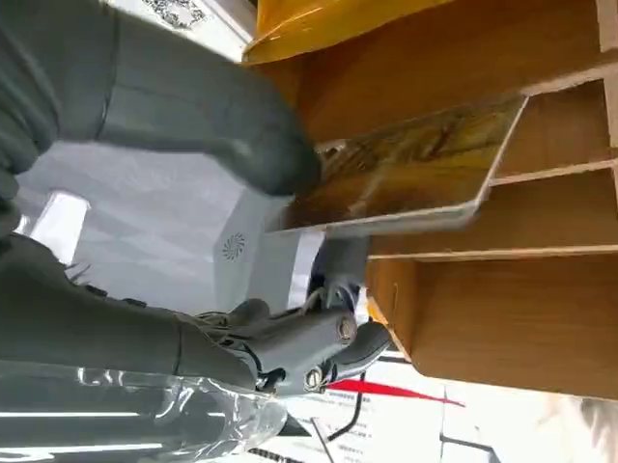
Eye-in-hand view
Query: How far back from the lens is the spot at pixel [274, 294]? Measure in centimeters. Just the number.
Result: 131.4
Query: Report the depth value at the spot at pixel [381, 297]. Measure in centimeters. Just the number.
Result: 20.6
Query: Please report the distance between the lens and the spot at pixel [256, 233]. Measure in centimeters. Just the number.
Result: 129.5
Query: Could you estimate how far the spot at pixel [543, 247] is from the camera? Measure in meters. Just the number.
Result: 0.135
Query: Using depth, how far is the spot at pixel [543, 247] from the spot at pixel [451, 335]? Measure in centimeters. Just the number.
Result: 9.8
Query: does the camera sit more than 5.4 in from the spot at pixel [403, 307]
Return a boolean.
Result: True
